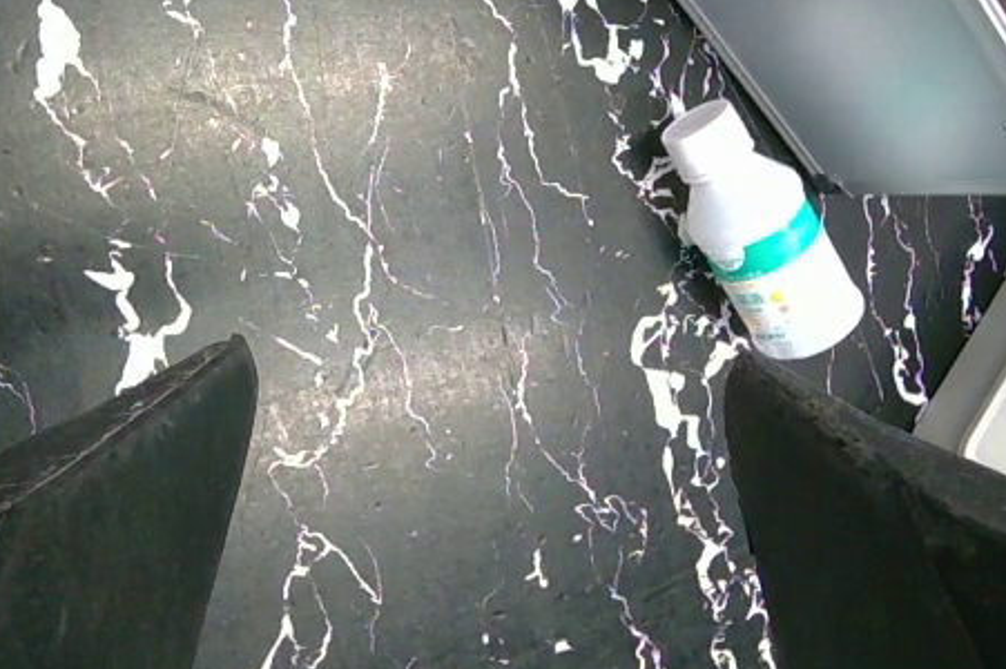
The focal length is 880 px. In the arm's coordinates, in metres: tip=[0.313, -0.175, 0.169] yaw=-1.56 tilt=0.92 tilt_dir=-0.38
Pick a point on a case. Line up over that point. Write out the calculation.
Case: pixel (848, 1)
Spot straight below the gripper: (283, 291)
Error right in the image ≈ 0.162 m
Error up in the image ≈ 0.094 m
Image right, in the arm's axes = (cos(yaw), sin(yaw)) = (cos(-1.56), sin(-1.56)) = (0.011, -1.000)
Image up, in the arm's axes = (-sin(yaw), cos(yaw)) = (1.000, 0.011)
Move = error right × image right + error up × image up = 0.162 × (0.011, -1.000) + 0.094 × (1.000, 0.011) = (0.096, -0.161) m
New position = tip + move = (0.313, -0.175) + (0.096, -0.161) = (0.409, -0.336) m
Distance to move = √(0.096² + (-0.161)²) = 0.187 m
Lined up already (within 0.02 m)? 0.187 ≥ 0.02, so no
